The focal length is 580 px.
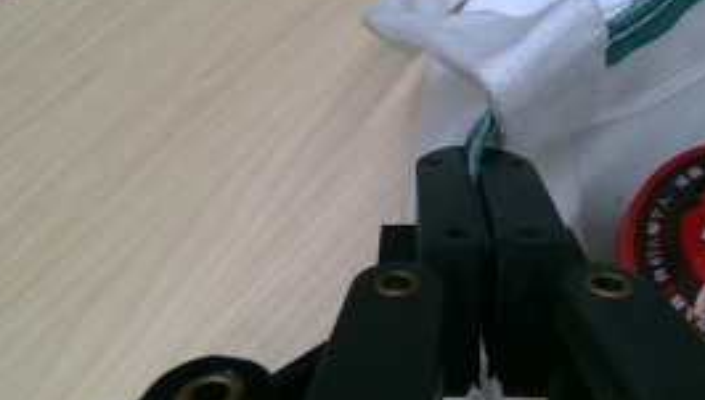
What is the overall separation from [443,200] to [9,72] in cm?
34.5

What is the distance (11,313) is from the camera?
0.29 meters

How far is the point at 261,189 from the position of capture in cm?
27.8

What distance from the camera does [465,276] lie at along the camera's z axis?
3.24 inches

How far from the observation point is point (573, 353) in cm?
6.8

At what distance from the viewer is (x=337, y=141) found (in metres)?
0.28

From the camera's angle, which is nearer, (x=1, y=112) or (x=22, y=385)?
(x=22, y=385)

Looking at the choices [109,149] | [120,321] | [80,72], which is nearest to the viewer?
[120,321]

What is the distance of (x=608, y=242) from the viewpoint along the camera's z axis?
218 millimetres

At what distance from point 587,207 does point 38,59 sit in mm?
315

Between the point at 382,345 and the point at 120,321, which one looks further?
the point at 120,321

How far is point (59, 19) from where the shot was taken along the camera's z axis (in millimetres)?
365

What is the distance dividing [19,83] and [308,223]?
205 mm

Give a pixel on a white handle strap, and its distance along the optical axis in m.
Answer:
[539, 51], 0.109 m

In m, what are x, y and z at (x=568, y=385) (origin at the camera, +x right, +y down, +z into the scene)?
(0.029, 0.025, 0.075)

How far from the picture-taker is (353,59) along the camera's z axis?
0.954 ft

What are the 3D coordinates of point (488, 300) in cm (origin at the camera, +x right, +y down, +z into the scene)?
(2.1, 1.5, 8.5)

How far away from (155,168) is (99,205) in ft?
0.11
